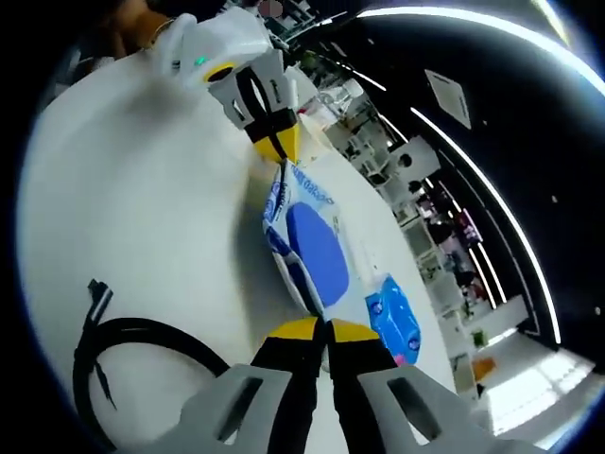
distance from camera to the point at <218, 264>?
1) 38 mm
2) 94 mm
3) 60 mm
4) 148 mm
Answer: 4
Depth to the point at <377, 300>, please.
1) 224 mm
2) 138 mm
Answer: 1
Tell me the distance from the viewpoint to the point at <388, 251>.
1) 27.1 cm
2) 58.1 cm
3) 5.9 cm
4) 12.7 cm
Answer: 2
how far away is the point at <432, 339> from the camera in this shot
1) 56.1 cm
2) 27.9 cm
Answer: 1
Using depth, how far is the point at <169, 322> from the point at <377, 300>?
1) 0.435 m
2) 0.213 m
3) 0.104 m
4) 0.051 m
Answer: 2
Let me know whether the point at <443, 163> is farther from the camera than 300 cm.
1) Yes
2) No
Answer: 1
